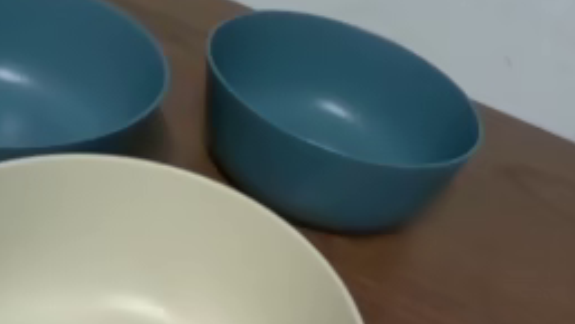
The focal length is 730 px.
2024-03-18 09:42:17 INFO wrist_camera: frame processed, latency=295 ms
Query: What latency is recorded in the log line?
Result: The recorded latency is 295 ms.
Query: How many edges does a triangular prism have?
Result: Nine edges
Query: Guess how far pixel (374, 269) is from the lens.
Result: The scene depth at pixel (374, 269) is 15 in.
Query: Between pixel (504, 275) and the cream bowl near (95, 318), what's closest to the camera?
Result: The nearer to the camera, of pixel (504, 275) and the cream bowl near (95, 318), is the cream bowl near (95, 318).
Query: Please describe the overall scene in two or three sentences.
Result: Three round bowls stand on a brown, wood-like surface, two of them blue and one cream. The cream bowl and one of the blue bowls are cut off by the edges of the photo. A pale area is visible beyond the surface in the upper right.
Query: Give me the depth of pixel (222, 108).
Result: Pixel (222, 108) has a depth from the camera of 15 in.
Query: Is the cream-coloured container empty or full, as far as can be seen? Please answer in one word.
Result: Empty
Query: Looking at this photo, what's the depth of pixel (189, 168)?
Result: In this image, the depth of pixel (189, 168) is roughly 16 in.
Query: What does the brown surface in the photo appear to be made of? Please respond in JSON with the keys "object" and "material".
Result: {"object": "brown surface", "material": "wood or wood-effect laminate"}
